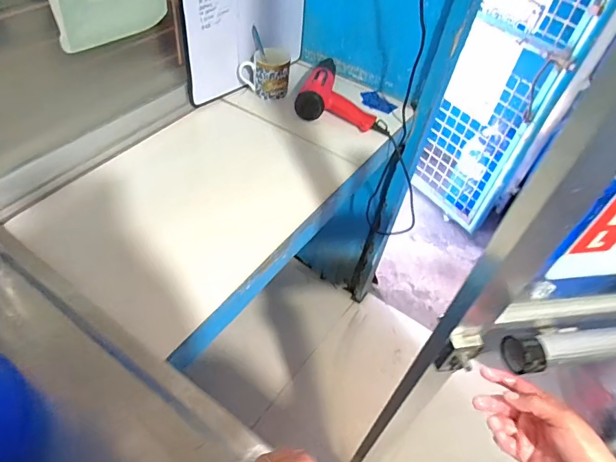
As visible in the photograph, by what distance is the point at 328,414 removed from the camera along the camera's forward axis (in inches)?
55.42

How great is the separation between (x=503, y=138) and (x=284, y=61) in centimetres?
109.6

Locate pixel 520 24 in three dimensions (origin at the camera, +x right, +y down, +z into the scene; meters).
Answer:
(0.713, -0.696, 1.502)

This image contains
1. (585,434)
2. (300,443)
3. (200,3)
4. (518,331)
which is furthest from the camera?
(300,443)

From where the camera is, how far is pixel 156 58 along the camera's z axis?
3.482ft

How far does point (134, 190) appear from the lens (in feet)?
2.630

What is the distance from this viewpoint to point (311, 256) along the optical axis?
1739 millimetres

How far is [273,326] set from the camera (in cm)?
154.9

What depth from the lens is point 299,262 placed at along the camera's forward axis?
1725mm

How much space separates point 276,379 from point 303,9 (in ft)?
3.733

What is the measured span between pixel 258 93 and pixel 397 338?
1.037 metres

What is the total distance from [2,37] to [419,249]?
5.530ft

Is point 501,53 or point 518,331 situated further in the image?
point 501,53

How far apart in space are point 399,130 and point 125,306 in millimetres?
752

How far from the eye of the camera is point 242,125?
3.290ft

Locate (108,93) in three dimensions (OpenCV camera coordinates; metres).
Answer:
(-0.490, -0.338, 1.007)

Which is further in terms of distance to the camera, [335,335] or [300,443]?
[335,335]

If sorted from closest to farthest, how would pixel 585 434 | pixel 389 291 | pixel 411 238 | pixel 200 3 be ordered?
pixel 585 434
pixel 200 3
pixel 389 291
pixel 411 238

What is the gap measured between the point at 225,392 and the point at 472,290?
112.1cm

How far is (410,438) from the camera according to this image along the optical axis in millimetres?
1272

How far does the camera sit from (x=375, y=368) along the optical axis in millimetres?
1533

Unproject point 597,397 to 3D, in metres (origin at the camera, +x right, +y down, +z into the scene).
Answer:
(0.914, 0.529, 1.437)

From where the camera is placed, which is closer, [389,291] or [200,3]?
[200,3]
